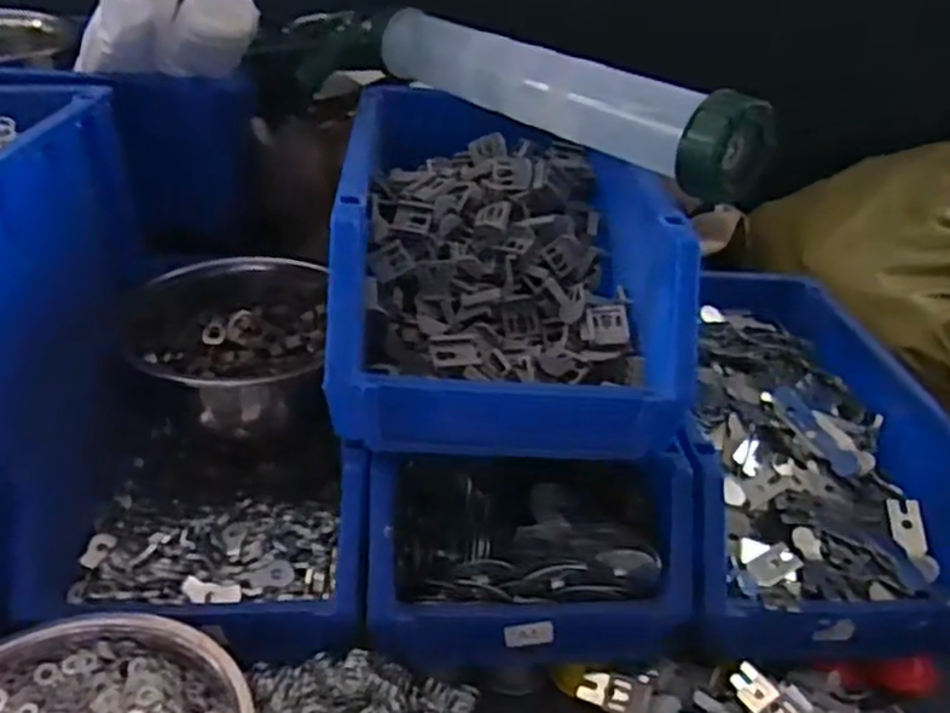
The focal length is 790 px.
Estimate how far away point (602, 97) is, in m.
0.551
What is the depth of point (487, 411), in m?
0.467
